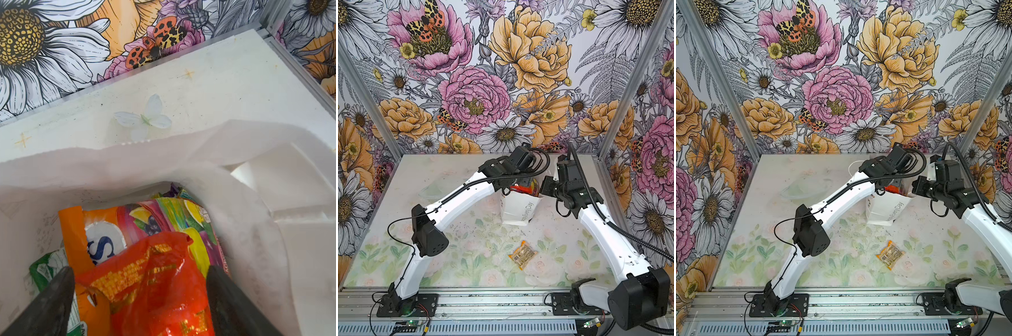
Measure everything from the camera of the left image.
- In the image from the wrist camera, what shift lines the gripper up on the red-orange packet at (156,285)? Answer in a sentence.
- Adjust 10 millimeters to the right and 26 millimeters down.
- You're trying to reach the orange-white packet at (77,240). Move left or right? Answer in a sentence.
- That's left.
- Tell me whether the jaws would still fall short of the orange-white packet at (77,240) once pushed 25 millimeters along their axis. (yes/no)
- Yes
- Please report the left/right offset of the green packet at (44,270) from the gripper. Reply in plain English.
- 78 millimeters to the left to line up with the green packet at (44,270).
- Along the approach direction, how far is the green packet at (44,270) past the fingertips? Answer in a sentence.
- That'd be 46 millimeters.
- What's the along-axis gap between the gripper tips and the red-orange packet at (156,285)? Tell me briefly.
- 14 millimeters ahead.
